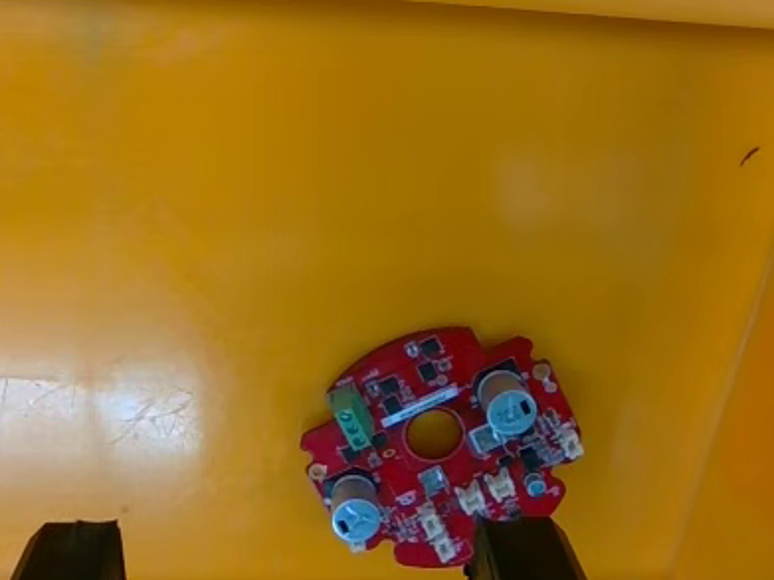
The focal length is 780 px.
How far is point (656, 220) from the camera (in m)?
0.251
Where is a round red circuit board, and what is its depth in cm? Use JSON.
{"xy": [414, 483], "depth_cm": 26.8}
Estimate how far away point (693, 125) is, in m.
0.240
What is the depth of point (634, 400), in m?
0.277
